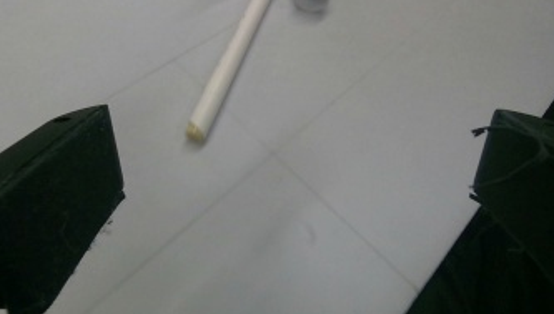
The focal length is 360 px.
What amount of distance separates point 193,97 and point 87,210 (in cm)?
15.5

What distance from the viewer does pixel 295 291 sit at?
17.8 cm

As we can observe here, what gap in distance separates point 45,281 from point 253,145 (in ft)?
0.50

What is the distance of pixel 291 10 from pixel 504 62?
17.0 cm

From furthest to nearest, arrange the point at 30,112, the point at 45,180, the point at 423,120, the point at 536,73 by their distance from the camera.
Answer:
the point at 536,73 → the point at 423,120 → the point at 30,112 → the point at 45,180

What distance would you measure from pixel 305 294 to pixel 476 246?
105 millimetres

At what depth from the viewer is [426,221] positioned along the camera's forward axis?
0.21 m

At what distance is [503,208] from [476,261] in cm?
14.6

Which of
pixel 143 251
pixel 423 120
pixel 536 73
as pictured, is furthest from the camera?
pixel 536 73

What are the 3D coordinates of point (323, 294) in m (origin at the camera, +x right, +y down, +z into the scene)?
(0.023, 0.068, 0.179)

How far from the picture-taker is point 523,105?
262 mm

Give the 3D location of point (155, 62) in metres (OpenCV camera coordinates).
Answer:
(-0.078, -0.061, 0.230)

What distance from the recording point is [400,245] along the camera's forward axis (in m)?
0.20

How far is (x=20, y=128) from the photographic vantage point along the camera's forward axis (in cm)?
19.5

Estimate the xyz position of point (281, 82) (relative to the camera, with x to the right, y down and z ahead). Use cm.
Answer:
(0.3, -4.9, 23.6)

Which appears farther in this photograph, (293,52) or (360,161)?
(293,52)

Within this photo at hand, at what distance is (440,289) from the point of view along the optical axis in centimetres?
19.2

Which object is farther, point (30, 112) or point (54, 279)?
point (30, 112)

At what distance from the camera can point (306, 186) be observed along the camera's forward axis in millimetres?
205

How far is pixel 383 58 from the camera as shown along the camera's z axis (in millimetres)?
260

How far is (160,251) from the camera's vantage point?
176 millimetres

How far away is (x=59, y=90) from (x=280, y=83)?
0.13 metres

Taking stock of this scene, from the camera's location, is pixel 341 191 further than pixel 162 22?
No
